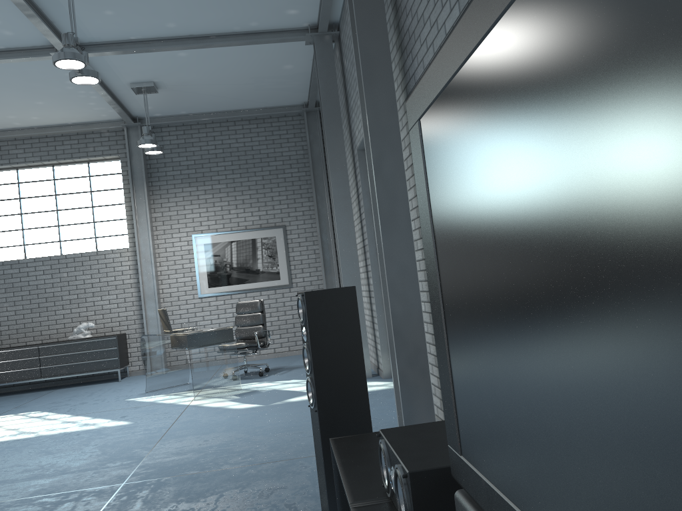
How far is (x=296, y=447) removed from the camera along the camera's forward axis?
13.1ft

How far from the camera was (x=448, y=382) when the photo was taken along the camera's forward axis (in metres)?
1.08

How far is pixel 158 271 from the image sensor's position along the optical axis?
9363 millimetres

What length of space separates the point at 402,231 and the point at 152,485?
2155 millimetres

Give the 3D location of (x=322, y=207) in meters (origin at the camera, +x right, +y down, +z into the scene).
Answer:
(-0.29, -0.76, 9.46)

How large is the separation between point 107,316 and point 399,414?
22.0 ft

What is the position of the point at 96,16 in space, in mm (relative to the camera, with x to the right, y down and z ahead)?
(-2447, -2394, 5922)

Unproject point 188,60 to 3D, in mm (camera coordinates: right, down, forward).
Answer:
(-1867, -2399, 7247)

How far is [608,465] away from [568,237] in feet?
0.72

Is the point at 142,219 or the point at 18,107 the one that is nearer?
the point at 18,107

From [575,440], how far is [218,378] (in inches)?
245

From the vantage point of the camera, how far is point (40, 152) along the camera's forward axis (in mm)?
9301

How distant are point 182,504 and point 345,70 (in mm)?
4892

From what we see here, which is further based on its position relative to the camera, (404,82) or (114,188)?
(114,188)

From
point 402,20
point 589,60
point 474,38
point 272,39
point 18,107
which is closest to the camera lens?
point 589,60

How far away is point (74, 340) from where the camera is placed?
8.66m

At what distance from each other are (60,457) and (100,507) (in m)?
1.49

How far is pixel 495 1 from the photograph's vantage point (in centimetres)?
68

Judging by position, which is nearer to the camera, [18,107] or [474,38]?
[474,38]

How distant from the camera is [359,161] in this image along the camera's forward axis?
6.40m

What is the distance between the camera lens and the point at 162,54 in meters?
7.00

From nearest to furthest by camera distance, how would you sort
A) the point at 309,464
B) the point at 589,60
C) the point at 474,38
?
the point at 589,60 < the point at 474,38 < the point at 309,464

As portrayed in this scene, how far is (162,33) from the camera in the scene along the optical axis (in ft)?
21.2
